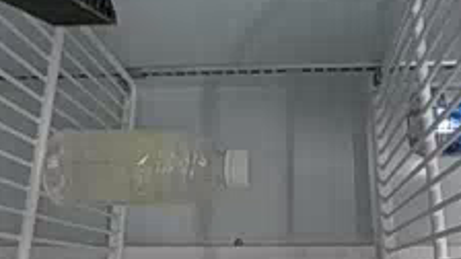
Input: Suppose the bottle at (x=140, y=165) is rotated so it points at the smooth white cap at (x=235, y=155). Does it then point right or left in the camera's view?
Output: Right.
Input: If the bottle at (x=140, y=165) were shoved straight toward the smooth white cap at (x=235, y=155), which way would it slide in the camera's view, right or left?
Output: Right.
